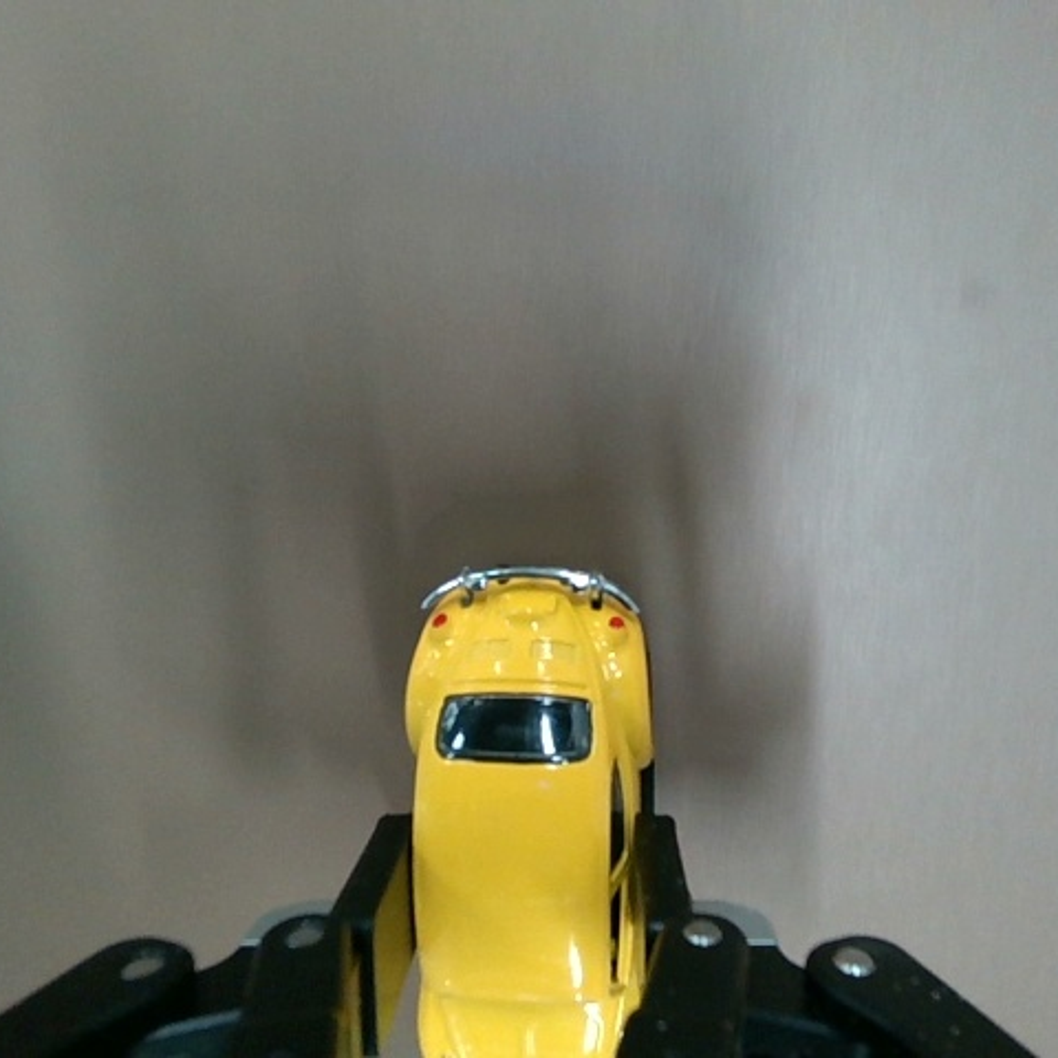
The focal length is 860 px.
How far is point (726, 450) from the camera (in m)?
0.16
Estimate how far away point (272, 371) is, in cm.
16.2
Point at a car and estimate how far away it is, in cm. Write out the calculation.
Position in the image: (530, 726)
Opposite edges: (413, 812), (638, 812)
Span in pixels = 638 - 413 = 225 px
Physical span: about 3.9 cm
Distance = focal length * physical span / span in pixels = 860 * 3.9 / 225 = 14.9 cm
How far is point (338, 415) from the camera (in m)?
0.16
